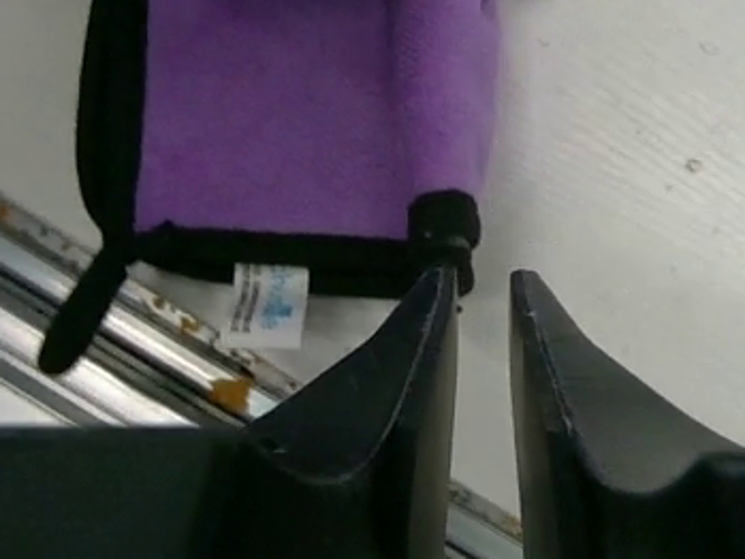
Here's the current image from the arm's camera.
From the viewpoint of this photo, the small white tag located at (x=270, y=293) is 0.22 meters away.
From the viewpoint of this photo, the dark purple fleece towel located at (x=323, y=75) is 0.23 meters away.
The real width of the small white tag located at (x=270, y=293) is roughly 0.02 meters.
